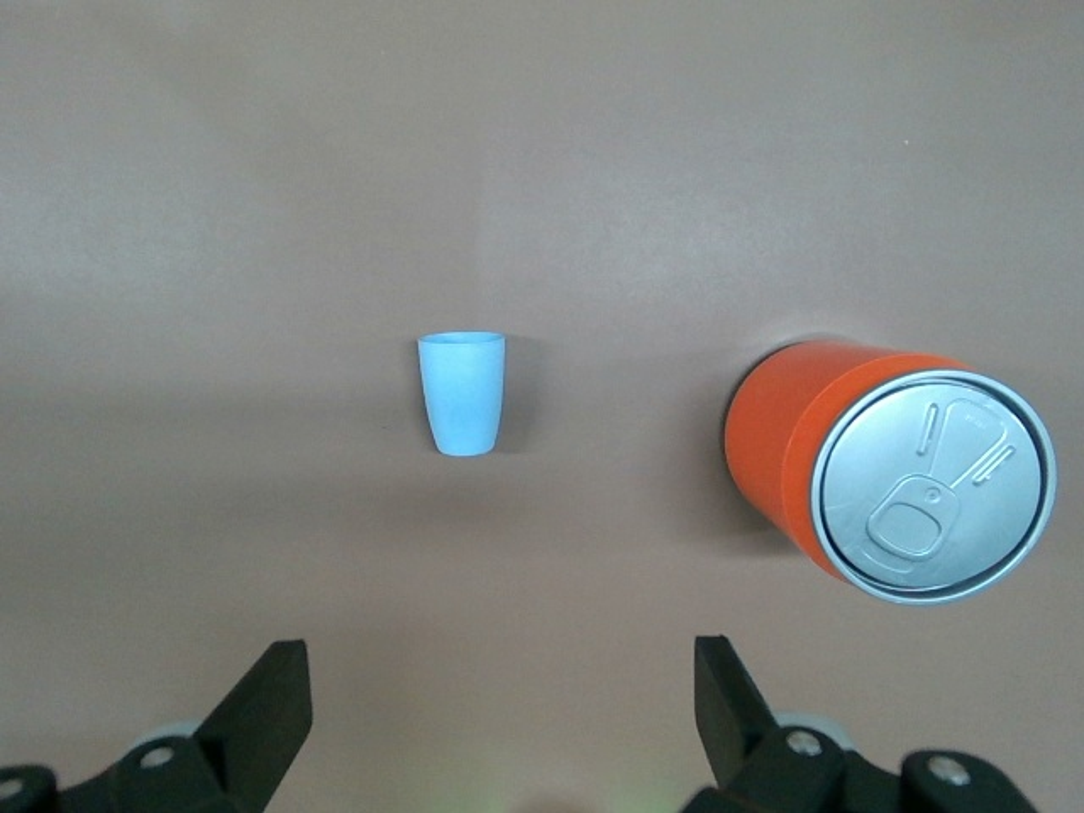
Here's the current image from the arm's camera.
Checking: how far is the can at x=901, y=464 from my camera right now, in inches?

About 17.1in.

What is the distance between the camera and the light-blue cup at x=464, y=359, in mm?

About 571mm.

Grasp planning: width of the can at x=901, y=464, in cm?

About 16.7cm.

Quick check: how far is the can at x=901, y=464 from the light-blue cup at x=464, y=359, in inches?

About 13.6in.

